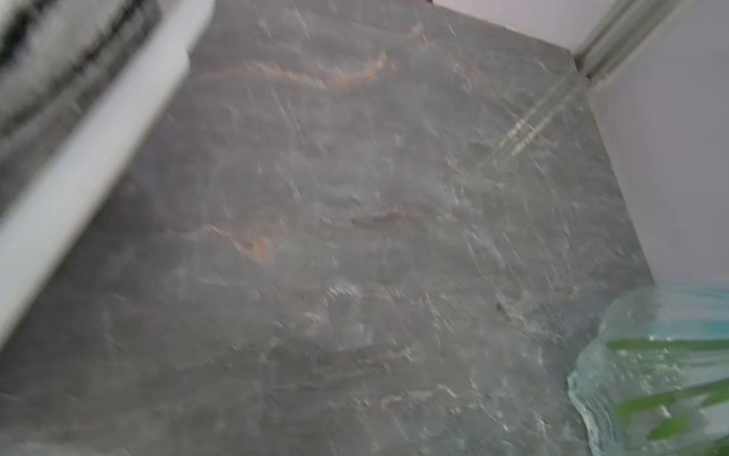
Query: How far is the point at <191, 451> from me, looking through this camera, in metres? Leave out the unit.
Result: 0.180
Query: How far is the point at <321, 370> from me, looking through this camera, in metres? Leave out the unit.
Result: 0.229
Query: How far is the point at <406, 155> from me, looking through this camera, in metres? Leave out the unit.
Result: 0.351
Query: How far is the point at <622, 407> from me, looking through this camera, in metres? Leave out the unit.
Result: 0.275
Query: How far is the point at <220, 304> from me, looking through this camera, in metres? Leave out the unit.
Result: 0.223
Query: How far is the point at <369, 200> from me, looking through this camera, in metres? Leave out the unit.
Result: 0.310
